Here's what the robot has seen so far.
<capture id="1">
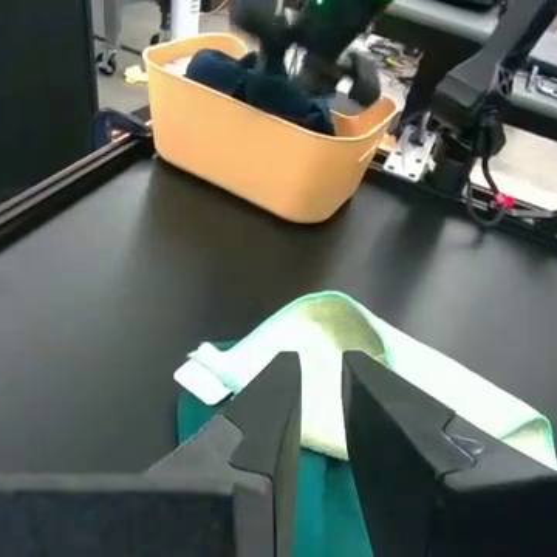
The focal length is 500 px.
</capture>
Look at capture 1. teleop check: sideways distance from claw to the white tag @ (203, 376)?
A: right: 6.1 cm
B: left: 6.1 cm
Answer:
B
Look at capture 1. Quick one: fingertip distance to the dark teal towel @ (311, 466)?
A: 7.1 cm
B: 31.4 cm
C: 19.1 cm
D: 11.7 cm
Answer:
C
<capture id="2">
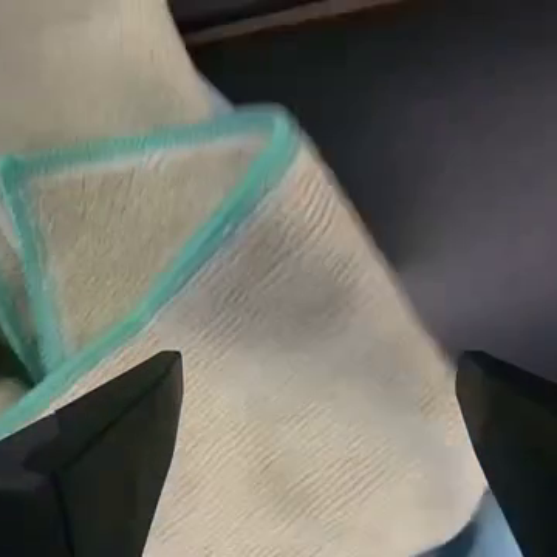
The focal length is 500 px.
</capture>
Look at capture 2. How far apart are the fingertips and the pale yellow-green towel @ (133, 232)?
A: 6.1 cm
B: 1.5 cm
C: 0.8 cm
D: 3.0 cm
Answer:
A
